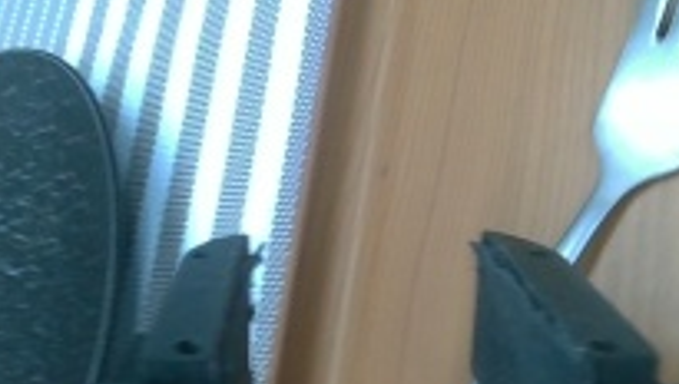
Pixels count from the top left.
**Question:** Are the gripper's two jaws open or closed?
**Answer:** The jaws are open, with a gap between them.

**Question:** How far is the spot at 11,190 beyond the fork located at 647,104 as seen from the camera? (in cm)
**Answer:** 11.1 centimetres

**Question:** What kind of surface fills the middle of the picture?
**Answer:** It is a brown wooden surface, such as a tabletop.

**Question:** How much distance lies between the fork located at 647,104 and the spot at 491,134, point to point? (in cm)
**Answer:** 3.1 centimetres

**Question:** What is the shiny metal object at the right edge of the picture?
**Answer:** It looks like a fork, only partly in view.

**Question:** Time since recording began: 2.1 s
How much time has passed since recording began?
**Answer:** 2.1 seconds

